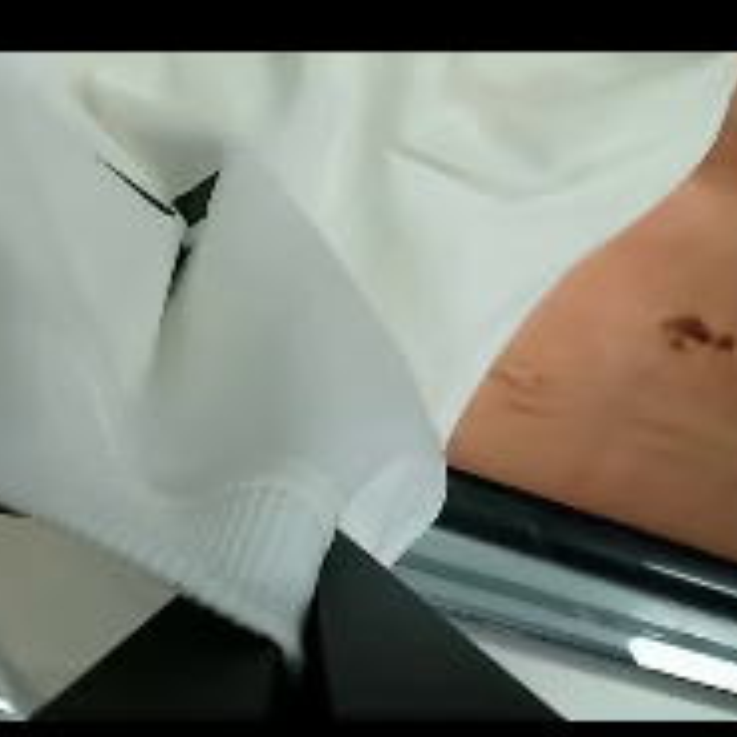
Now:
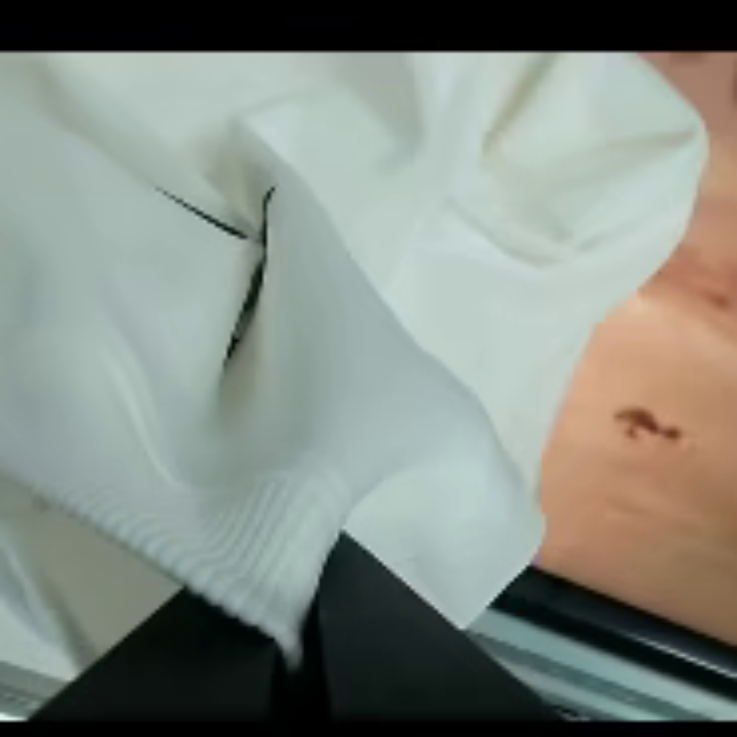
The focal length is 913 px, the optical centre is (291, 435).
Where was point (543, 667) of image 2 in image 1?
[588, 619]
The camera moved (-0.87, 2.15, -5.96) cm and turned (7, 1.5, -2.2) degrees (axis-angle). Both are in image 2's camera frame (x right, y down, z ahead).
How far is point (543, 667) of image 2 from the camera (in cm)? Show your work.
In image 1: (588, 619)
Lens distortion: small
With the camera's turn undone = (588, 619) rotated by (-7, -1.5, 2.2) degrees = (562, 748)
Disparity in y = 748 - 667 = 81 px
Pixels from centre = 748 - 435 = 313 px
Depth = (focal length * move down - pixels from centre * move ahead) / disparity = (913 * 2.15 - 313 * (-5.96)) / 81 = (1962.95 - (-1865.48)) / 81 = 3828.43 / 81 = 47.3 cm
